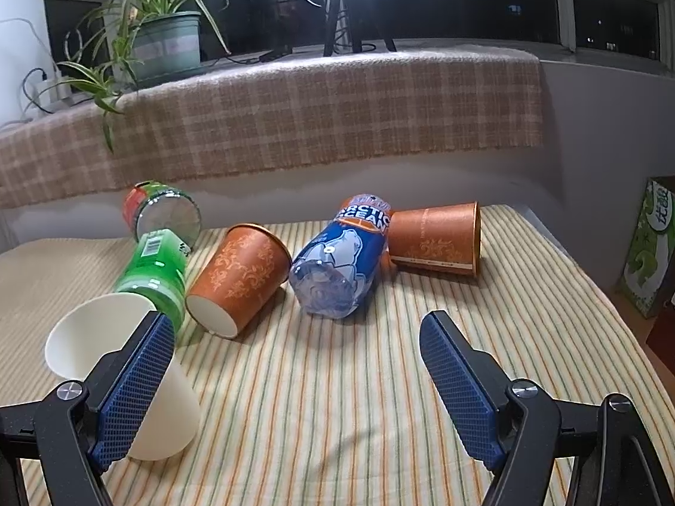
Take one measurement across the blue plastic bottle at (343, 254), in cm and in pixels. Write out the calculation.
Real size ≈ 6.0 cm
Edges: (320, 232), (373, 283)
Size in pixels = sqrt((373 - 320)^2 + (283 - 232)^2) = 74 px
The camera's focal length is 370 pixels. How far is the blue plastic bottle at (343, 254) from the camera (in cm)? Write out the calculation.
Distance = focal length * real size / size in pixels = 370 * 6.0 / 74 = 30.0 cm
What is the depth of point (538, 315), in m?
0.26
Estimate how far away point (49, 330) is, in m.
0.32
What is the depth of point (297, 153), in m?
0.47
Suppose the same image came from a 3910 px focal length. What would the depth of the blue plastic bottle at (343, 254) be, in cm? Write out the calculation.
Distance = focal length * real size / size in pixels = 3910 * 6.0 / 74 = 317.0 cm
